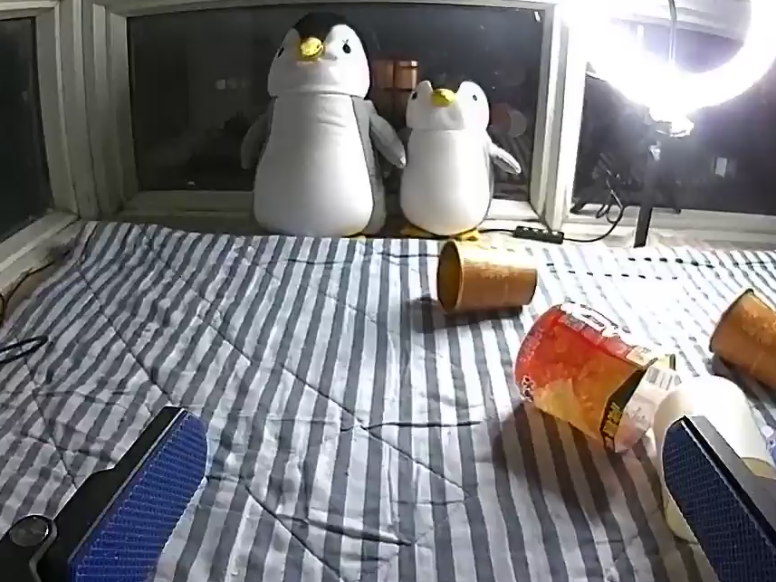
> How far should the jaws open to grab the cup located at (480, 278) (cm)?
6.3 cm.
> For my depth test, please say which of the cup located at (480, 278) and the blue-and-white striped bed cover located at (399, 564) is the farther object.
The cup.
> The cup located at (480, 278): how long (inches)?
4.0 in.
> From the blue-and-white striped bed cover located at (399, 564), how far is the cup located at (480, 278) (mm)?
296 mm.
